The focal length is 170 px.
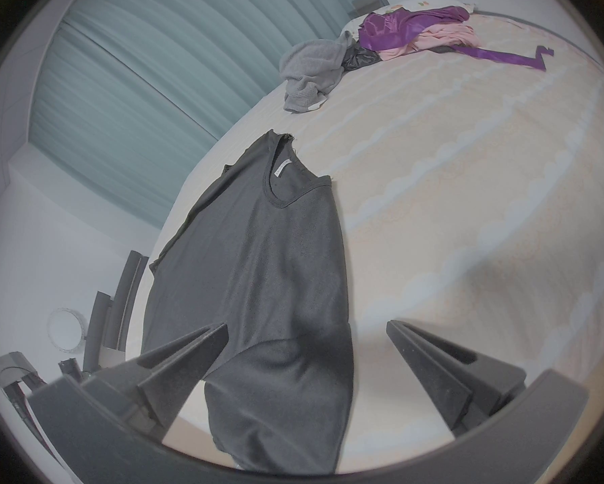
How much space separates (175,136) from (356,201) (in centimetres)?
184.8

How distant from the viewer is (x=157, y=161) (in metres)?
1.340

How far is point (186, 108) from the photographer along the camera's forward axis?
1055 millimetres

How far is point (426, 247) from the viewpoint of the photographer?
97mm

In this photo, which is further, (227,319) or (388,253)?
(227,319)

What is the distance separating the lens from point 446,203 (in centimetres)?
9.8

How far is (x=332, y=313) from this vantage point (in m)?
0.112

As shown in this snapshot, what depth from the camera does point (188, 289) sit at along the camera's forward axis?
0.266 metres

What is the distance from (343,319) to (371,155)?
0.503 feet

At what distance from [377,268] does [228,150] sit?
27.35 inches

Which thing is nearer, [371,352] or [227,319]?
[371,352]

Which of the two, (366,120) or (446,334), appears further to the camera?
(366,120)

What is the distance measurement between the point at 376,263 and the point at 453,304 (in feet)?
0.180

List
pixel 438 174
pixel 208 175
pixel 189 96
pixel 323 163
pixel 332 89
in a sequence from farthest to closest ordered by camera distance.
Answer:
pixel 189 96 > pixel 208 175 > pixel 332 89 > pixel 323 163 > pixel 438 174

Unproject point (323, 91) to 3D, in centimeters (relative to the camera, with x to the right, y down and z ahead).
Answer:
(4.5, -32.4, 30.2)

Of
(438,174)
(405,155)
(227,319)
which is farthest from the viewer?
(227,319)

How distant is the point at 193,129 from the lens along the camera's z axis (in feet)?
3.987

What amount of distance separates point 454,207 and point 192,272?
0.362m

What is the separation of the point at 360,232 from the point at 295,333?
91mm

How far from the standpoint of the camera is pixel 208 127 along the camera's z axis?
1.239 metres

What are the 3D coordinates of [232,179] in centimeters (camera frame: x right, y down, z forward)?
(-15.1, -13.4, 35.2)

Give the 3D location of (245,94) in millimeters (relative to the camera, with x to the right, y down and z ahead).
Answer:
(-456, -1169, 1095)

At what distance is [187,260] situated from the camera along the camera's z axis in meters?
0.323
